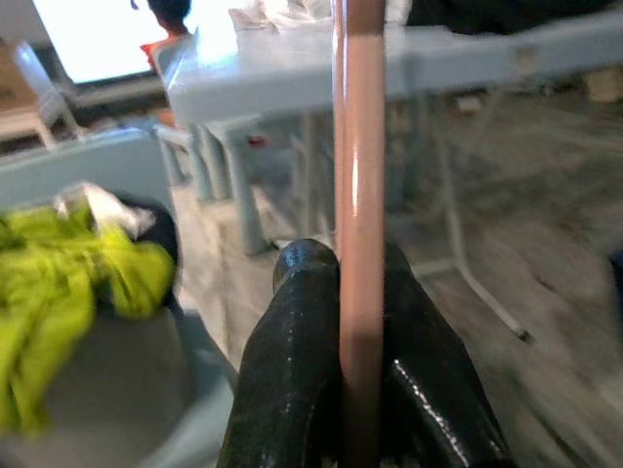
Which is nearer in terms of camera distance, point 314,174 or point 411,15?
point 411,15

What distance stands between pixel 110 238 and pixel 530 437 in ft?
2.88

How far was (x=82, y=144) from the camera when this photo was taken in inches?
24.22

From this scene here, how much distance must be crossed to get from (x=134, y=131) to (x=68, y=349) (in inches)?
15.59

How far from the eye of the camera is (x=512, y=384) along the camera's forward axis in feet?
2.95

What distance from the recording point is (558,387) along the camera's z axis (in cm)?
88.3

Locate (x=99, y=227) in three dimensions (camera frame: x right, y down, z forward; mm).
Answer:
(-263, -7, 483)

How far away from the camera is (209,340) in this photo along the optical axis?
2.475 ft

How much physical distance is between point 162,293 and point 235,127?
0.82 metres

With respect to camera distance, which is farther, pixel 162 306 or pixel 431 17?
pixel 431 17

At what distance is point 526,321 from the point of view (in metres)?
1.04

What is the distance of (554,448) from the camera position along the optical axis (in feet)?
2.60

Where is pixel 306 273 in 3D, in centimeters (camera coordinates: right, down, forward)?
(-0.1, 0.8, 7.5)

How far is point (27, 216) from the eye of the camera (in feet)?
1.59

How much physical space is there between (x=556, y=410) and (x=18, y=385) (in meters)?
0.96

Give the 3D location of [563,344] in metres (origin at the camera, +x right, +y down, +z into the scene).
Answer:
(0.619, 0.275, 0.967)

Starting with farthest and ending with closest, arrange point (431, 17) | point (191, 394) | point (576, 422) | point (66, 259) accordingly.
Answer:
point (576, 422) → point (191, 394) → point (431, 17) → point (66, 259)

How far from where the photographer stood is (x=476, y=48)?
45.2 centimetres

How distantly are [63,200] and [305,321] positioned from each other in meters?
0.59

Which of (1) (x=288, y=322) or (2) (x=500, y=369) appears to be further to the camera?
(2) (x=500, y=369)

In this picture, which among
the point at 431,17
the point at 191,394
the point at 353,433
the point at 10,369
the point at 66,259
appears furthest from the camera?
the point at 191,394

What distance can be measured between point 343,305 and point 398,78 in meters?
0.43

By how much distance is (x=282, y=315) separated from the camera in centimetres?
6.6
